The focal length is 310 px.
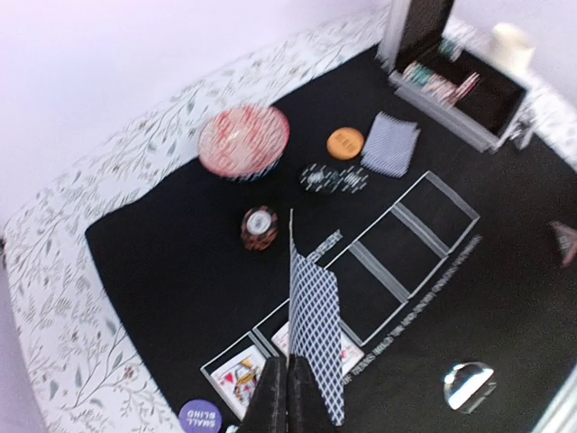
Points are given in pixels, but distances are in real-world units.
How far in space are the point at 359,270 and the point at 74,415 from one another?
0.432 metres

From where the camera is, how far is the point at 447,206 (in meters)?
0.367

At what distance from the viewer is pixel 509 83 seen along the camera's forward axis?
0.428m

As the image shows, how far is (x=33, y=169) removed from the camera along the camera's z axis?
0.422 metres

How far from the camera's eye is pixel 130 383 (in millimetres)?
307

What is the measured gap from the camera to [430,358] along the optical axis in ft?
0.952

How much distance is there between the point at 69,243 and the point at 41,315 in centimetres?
12.7

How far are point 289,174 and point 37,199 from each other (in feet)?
1.574

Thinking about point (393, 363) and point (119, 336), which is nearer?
point (393, 363)

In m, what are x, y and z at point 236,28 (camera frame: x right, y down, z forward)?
(-0.089, -0.331, 0.481)

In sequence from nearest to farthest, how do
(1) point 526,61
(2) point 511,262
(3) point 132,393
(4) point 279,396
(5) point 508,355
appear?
(4) point 279,396 < (5) point 508,355 < (3) point 132,393 < (2) point 511,262 < (1) point 526,61

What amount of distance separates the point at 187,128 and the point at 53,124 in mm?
239

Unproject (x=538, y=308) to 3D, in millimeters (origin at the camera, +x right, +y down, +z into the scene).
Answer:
(325, 122, 290)

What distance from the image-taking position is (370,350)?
303 millimetres

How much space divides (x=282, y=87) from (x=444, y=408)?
20.31 inches

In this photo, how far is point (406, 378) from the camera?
0.933 ft

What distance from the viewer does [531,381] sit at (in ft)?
0.831

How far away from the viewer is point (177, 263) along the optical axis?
36.6 cm

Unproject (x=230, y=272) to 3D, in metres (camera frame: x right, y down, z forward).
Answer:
(-0.066, 0.072, 0.358)

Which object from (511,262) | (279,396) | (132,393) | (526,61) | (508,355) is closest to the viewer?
(279,396)

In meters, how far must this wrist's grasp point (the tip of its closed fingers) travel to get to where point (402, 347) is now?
0.261

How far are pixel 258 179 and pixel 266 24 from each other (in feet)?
1.071

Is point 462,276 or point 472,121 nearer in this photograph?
point 462,276

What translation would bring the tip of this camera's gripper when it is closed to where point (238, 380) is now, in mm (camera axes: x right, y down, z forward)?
(-52, 129, 203)

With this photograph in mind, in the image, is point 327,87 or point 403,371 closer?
point 403,371

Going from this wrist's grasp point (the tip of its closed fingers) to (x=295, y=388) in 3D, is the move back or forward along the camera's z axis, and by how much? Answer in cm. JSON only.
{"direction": "back", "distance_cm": 2.2}

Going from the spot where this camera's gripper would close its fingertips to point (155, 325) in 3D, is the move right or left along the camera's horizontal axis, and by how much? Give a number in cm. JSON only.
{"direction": "left", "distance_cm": 15.6}
